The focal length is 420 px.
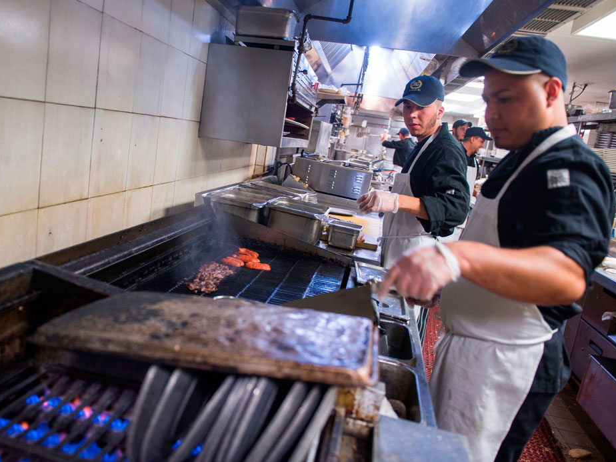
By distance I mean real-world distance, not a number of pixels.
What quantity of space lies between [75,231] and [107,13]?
1009 millimetres

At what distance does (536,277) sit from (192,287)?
141 centimetres

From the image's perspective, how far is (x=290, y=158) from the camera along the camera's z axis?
6874 millimetres

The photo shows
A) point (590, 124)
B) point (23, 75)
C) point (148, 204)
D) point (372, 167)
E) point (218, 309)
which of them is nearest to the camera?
point (218, 309)

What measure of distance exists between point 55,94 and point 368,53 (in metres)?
6.80

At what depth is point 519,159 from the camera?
4.83 feet

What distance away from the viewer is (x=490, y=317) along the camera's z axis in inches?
60.2

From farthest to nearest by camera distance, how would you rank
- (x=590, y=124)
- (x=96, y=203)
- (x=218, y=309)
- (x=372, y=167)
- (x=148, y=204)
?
(x=372, y=167) → (x=590, y=124) → (x=148, y=204) → (x=96, y=203) → (x=218, y=309)

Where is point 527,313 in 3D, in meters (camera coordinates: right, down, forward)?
(0.75, 0.28, 1.47)

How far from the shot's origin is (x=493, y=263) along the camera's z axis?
3.46 feet

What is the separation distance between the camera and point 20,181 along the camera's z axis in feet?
5.25

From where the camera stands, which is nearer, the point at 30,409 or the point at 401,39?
the point at 30,409

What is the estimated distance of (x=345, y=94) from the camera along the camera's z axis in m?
6.26

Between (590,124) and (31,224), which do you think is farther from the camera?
(590,124)

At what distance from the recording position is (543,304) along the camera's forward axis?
1.12 m

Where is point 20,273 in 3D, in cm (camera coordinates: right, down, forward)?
(-82, 12, 118)

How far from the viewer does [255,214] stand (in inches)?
115

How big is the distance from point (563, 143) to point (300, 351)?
1067 mm

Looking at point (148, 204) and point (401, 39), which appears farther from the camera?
point (401, 39)

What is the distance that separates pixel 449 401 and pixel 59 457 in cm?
137

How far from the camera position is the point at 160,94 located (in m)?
2.48

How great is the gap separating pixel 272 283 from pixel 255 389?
57.5 inches

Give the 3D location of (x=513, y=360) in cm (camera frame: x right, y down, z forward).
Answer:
(73, 46, 152)
